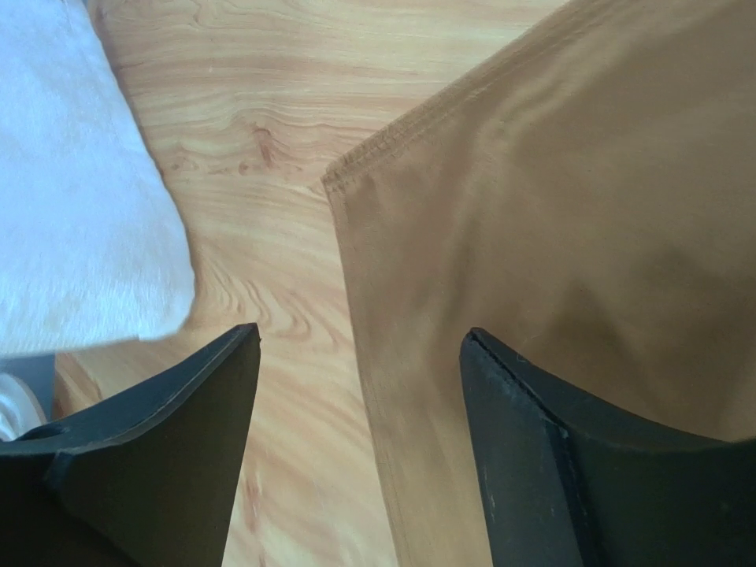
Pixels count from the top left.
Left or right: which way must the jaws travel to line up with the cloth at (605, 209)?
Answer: Right!
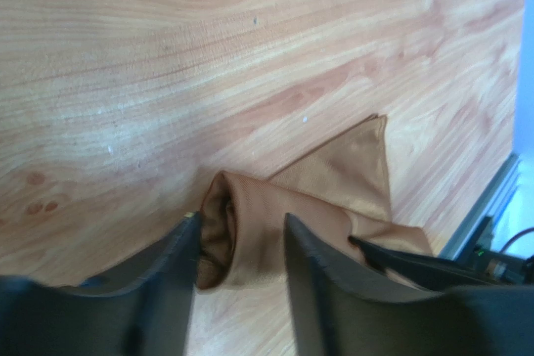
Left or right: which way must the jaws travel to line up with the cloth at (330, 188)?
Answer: Right!
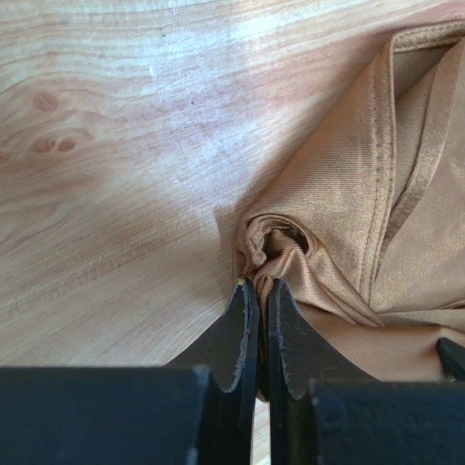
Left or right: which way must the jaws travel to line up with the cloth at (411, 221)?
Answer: Right!
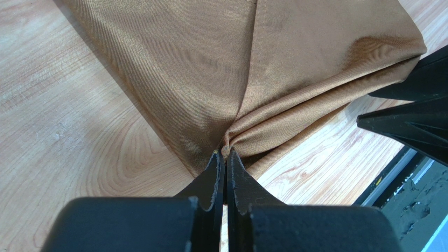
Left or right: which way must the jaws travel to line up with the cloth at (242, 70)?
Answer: Right!
